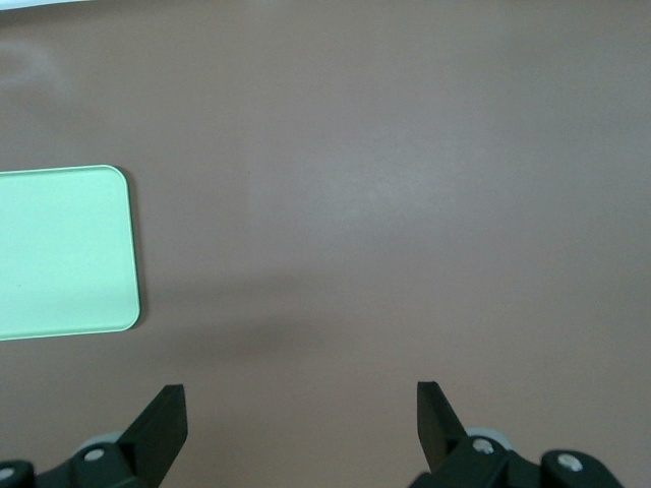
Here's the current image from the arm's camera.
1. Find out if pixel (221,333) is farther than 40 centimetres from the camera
Yes.
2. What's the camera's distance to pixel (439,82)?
61.6 centimetres.
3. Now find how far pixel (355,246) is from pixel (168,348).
34.5 centimetres.
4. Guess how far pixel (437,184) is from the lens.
62.6 centimetres.
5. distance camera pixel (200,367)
63.8 centimetres.
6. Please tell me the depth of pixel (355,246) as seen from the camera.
63.0 centimetres.
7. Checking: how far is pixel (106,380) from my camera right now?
63.8 centimetres.
